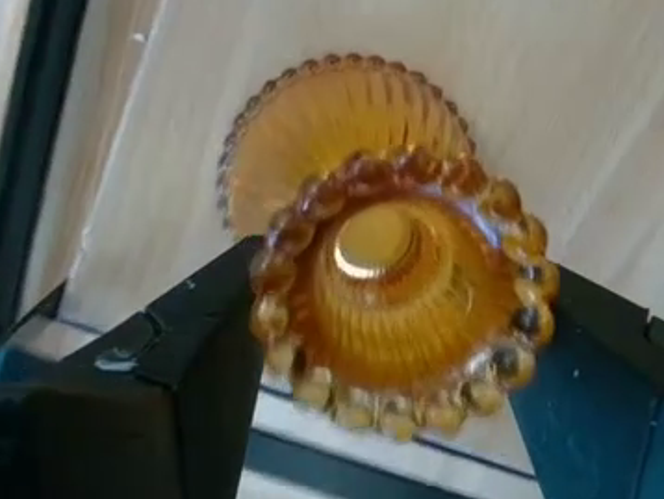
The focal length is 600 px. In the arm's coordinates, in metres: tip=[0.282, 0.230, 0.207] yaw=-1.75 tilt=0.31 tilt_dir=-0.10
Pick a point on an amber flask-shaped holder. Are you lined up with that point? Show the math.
Amber flask-shaped holder: pixel (392, 295)
Going straight down, the gripper lands at: (382, 276)
Gap right in the picture ~ 0.000 m
Gap up in the picture ~ 0.002 m
Picture right, in the arm's axes = (cos(yaw), sin(yaw)) = (cos(-1.75), sin(-1.75)) = (-0.178, -0.984)
Picture up, in the arm's axes = (-sin(yaw), cos(yaw)) = (0.984, -0.178)
Move = gap right * picture right + gap up * picture up = 0.000 * (-0.178, -0.984) + 0.002 * (0.984, -0.178) = (0.002, 0.000) m
Goal = tip + move = (0.282, 0.230) + (0.002, 0.000) = (0.284, 0.230) m
Length of the move = sqrt(0.002**2 + 0.000**2) = 0.002 m
Lined up (within 0.02 m)? 0.002 < 0.02, so yes
